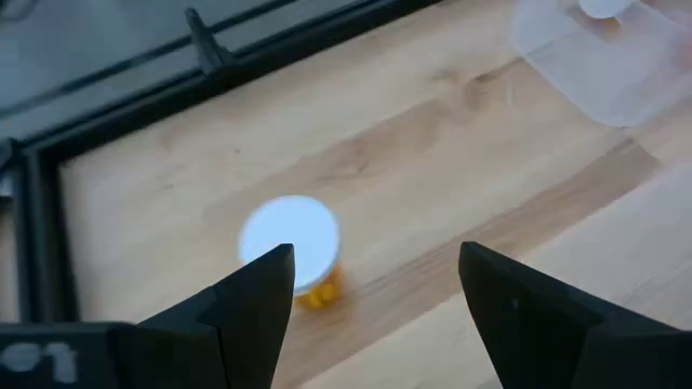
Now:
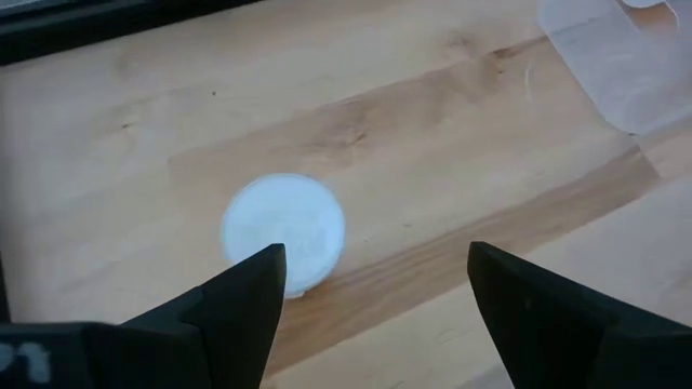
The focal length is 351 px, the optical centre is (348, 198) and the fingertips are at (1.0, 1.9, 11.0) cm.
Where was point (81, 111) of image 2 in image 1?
[134, 181]
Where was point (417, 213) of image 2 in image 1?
[420, 226]
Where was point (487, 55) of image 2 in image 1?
[469, 82]
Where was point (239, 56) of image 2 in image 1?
[256, 119]
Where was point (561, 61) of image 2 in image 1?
[540, 76]
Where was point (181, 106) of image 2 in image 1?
[210, 165]
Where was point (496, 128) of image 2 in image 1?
[486, 141]
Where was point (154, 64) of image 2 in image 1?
[188, 136]
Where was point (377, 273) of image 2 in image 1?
[388, 284]
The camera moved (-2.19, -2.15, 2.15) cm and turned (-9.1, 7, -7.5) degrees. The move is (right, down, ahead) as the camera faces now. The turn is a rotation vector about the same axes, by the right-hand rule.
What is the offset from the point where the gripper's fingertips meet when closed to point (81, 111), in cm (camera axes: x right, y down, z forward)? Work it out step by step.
Same point in image 1: (134, 181)
Lens distortion: small
Corrected for the turn = (134, 181) rotated by (9.1, -7, 7.5) degrees = (71, 86)
Parallax in y = 86 − 111 = -25 px
Pixels from centre = 86 − 198 = -112 px
Depth = (focal length × move down − pixels from centre × move ahead) ÷ parallax = (351 × (-2.15) − (-112) × 2.15) ÷ (-25) = (-754.65 − (-240.8)) ÷ (-25) = -513.85 ÷ (-25) = 20.6 cm
Right of the camera ≈ -15.9 cm
Down from the camera ≈ -5.2 cm
Offset = (right, down, depth) − fingertips = (-15.9, -5.2, 20.6) − (1.0, 1.9, 11.0) = (-16.9, -7.1, 9.6) cm
Would the fingertips close on that exact spot? no
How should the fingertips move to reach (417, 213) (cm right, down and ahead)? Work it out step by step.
Same point in image 1: (420, 226)
Lens distortion: small
Corrected for the turn = (420, 226) rotated by (9.1, -7, 7.5) degrees = (376, 176)
Parallax in x = 376 − 417 = -41 px
Pixels from centre = 376 − 348 = 28 px
Depth = (focal length × move right − pixels from centre × move ahead) ÷ parallax = (351 × (-2.19) − 28 × 2.15) ÷ (-41) = (-768.69 − 60.2) ÷ (-41) = -828.89 ÷ (-41) = 20.2 cm
Right of the camera = (x − centre x) × depth ÷ focal length = (417 − 348) × 20.2 ÷ 351 = 4.0 cm
Down from the camera = (y − centre y) × depth ÷ focal length = (213 − 198) × 20.2 ÷ 351 = 0.9 cm
Offset = (right, down, depth) − fingertips = (4.0, 0.9, 20.2) − (1.0, 1.9, 11.0) = (3.0, -1.0, 9.2) cm
Would the fingertips close on that exact spot? no
